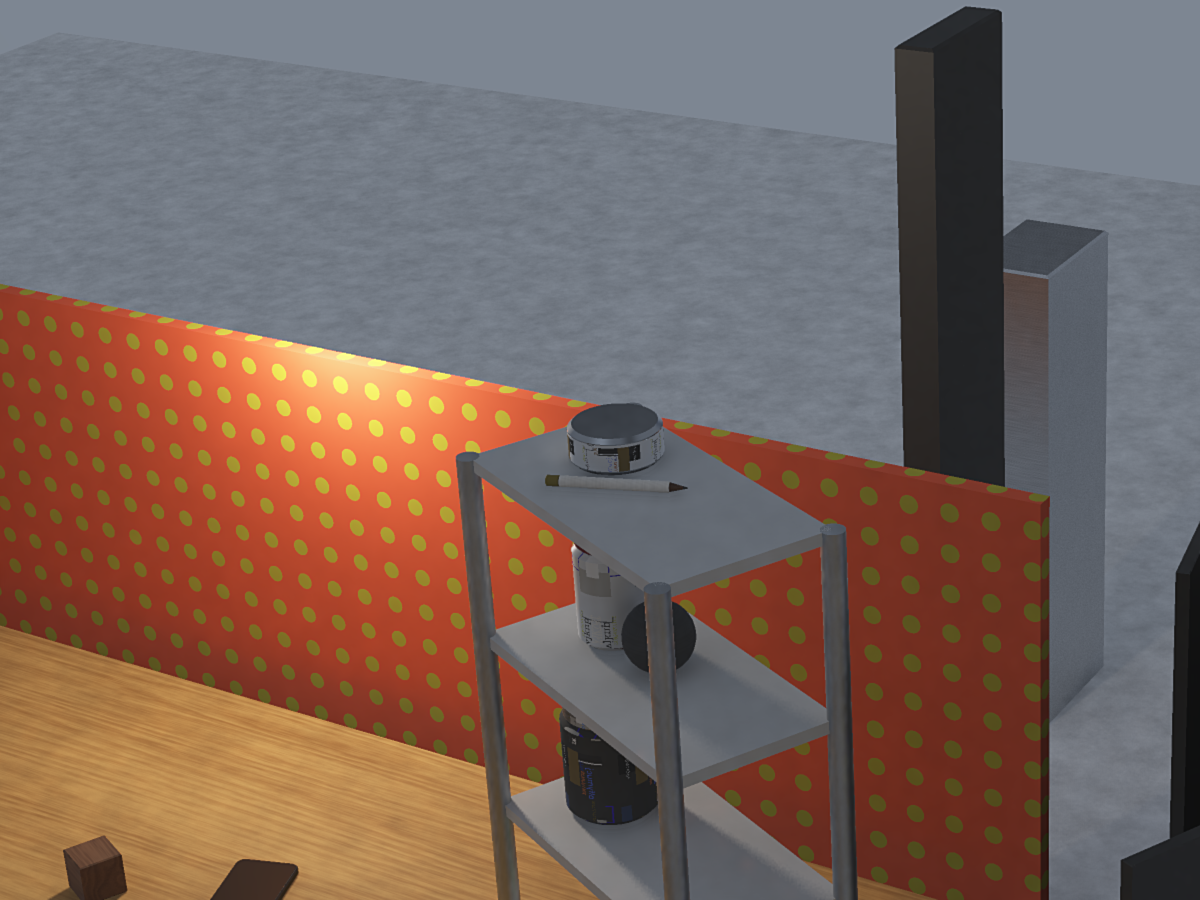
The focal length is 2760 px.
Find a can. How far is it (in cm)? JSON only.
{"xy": [615, 439], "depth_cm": 239.7}
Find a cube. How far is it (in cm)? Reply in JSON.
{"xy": [95, 869], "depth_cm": 283.7}
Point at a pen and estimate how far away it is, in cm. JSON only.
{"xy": [612, 483], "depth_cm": 237.9}
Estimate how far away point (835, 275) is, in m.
6.403
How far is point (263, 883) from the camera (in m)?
2.849
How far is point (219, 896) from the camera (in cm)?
283.2
